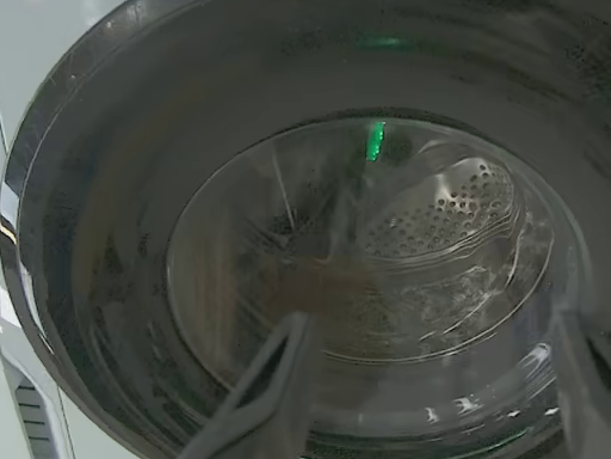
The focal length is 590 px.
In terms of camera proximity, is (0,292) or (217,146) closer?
(217,146)

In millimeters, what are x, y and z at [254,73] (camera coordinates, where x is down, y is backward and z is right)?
(-79, -324, -24)

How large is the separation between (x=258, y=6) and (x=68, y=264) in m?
0.20

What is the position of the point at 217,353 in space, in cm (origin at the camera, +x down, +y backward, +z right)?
(9.9, -48.9, -6.9)

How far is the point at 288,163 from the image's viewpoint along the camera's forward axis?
0.40 metres

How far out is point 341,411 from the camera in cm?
53.6

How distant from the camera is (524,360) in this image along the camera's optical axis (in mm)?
466

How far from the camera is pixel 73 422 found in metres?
0.56

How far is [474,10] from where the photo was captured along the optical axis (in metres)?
0.28

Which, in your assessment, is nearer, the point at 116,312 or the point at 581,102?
the point at 581,102

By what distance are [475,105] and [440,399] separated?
0.997 feet

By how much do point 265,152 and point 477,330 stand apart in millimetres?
243

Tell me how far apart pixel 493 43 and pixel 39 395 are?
47.1cm

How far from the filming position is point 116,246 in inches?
15.59

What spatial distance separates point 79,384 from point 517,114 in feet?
1.18

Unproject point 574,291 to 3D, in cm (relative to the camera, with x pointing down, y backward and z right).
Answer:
(4.3, -40.1, 19.3)

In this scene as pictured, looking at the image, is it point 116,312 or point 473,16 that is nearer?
point 473,16

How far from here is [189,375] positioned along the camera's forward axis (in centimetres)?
47.7

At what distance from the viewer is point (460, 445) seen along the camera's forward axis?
1.641ft

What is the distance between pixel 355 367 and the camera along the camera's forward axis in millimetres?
528

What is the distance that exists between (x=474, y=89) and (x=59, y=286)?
0.29 meters
